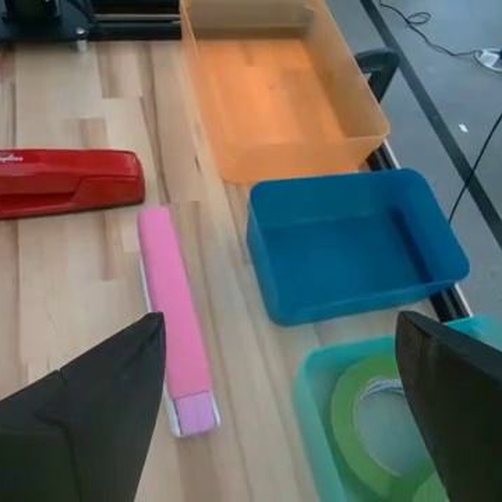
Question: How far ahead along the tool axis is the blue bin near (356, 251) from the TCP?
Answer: 34.7 centimetres

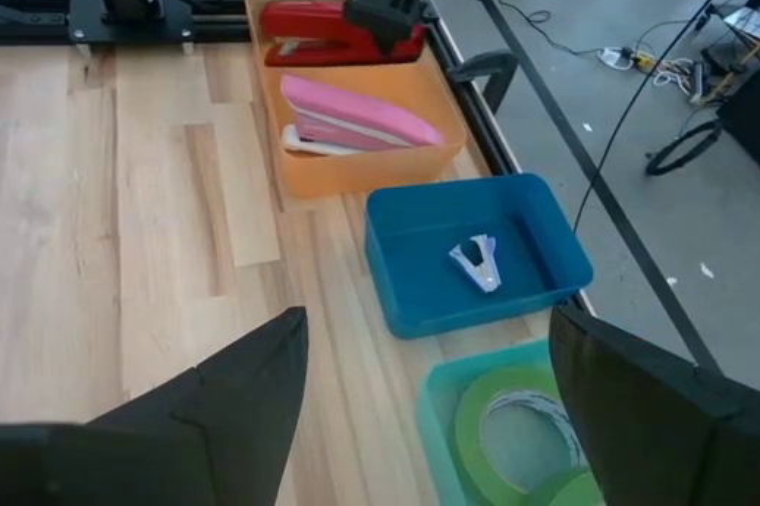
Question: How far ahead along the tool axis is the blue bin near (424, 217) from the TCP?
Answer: 35.1 centimetres

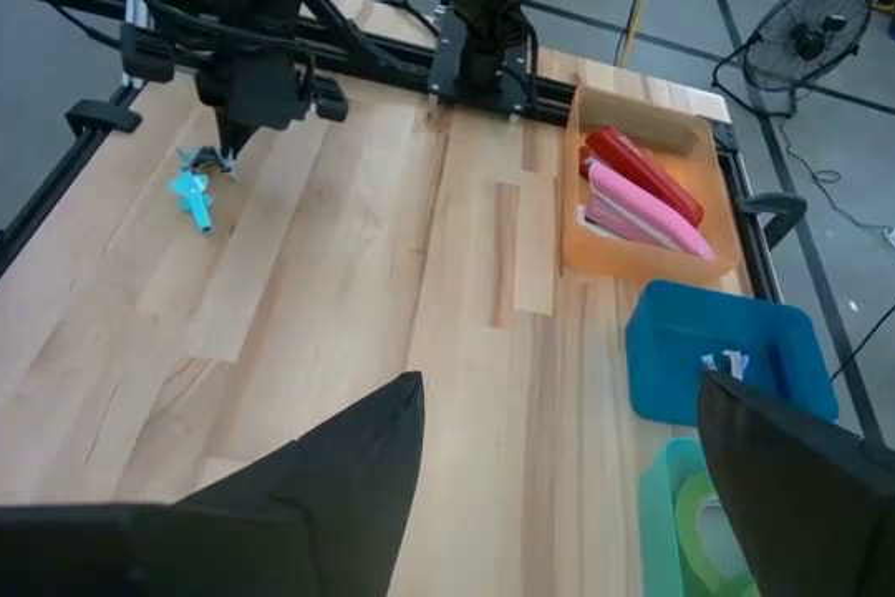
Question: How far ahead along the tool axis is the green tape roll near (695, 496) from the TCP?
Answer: 27.0 centimetres

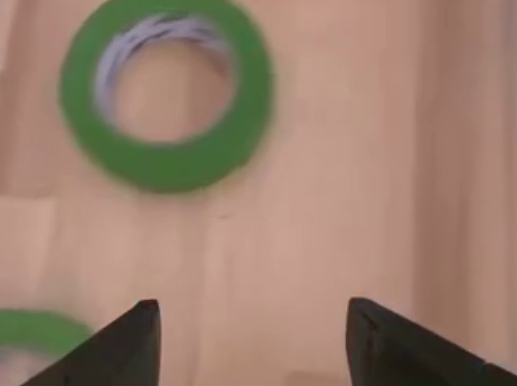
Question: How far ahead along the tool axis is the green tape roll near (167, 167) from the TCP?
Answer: 17.8 centimetres

